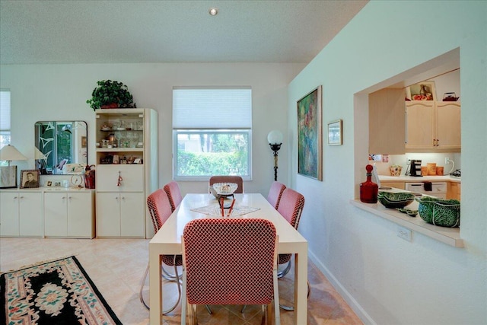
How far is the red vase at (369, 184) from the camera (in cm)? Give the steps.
Opposite edges: (369, 164), (369, 203)
Real size ≈ 30.3 cm
Apparent size = 203 - 164 = 39 px
Focal length ≈ 230 px
Distance = focal length × real size / apparent size = 230 × 30.3 / 39 = 178.7 cm
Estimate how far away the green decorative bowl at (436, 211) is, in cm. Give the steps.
Opposite edges: (418, 209), (460, 214)
Real size ≈ 22.2 cm
Apparent size = √((460 - 418)² + (214 - 209)²) = 42 px
Distance = focal length × real size / apparent size = 230 × 22.2 / 42 = 121.6 cm
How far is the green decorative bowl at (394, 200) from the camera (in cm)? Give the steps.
Opposite edges: (377, 198), (414, 199)
Real size ≈ 25.2 cm
Apparent size = √((414 - 377)² + (199 - 198)²) = 37 px
Distance = focal length × real size / apparent size = 230 × 25.2 / 37 = 156.6 cm
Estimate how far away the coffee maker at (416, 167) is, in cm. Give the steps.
Opposite edges: (415, 159), (415, 176)
Real size ≈ 25.6 cm
Apparent size = 176 - 159 = 17 px
Distance = focal length × real size / apparent size = 230 × 25.6 / 17 = 346.4 cm
